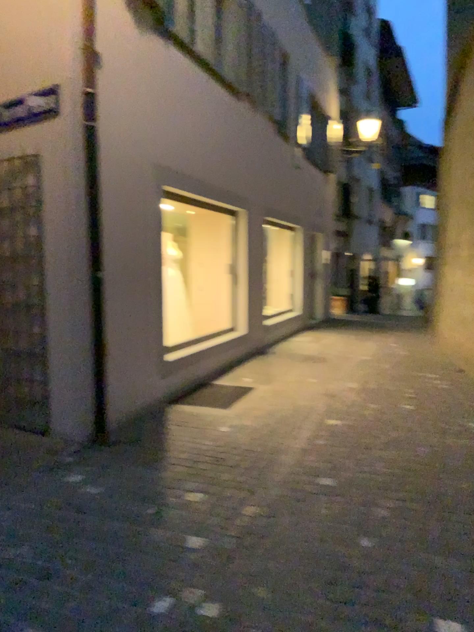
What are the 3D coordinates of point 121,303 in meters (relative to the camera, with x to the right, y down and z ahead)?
(-0.97, -0.05, 4.45)

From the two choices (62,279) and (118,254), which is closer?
(62,279)

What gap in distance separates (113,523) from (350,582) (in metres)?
1.20

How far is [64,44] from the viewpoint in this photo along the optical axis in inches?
143

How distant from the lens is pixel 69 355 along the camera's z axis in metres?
3.84

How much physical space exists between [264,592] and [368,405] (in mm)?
2806

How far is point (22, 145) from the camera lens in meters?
3.93

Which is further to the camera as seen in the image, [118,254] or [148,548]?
[118,254]

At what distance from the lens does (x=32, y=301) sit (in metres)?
4.01

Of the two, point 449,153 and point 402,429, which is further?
point 402,429

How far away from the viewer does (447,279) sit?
1548 millimetres

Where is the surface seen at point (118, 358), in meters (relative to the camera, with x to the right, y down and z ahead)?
(-0.98, 0.41, 4.42)

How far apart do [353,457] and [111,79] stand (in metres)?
3.42

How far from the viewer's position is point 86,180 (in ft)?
13.1

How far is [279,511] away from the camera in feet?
9.31

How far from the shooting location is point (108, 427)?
4230 mm

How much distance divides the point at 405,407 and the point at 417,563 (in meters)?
2.38

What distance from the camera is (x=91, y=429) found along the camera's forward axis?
401cm

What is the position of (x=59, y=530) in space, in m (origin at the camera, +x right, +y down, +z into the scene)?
(-0.87, 1.09, 2.58)

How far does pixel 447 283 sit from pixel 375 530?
5.13 ft

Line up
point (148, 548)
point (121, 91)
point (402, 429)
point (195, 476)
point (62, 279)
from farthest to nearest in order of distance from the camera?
point (121, 91) → point (402, 429) → point (62, 279) → point (195, 476) → point (148, 548)

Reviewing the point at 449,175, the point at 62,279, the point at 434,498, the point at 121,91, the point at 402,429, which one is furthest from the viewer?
the point at 121,91

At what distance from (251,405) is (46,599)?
2989mm
